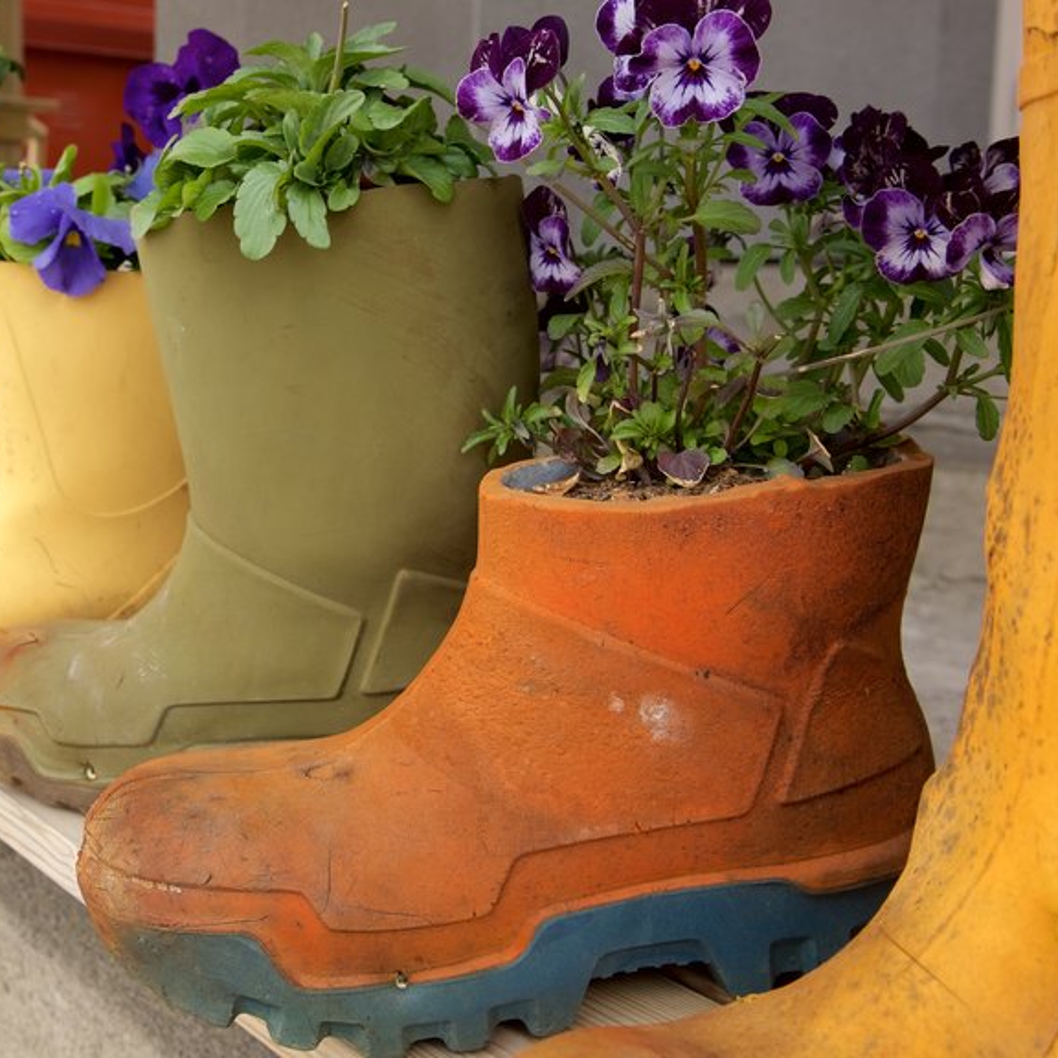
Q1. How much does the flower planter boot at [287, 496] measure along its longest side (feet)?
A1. ~1.1 feet

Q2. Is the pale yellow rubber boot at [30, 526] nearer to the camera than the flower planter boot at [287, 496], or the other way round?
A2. The flower planter boot

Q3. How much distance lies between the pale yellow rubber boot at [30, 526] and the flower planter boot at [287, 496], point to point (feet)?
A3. ~0.9 feet

